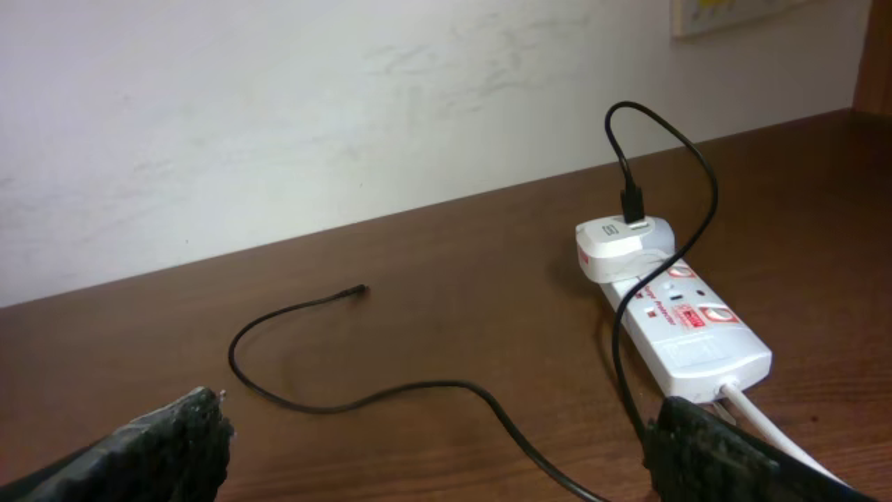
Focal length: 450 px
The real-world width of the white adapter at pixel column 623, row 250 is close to 5.0 centimeters.
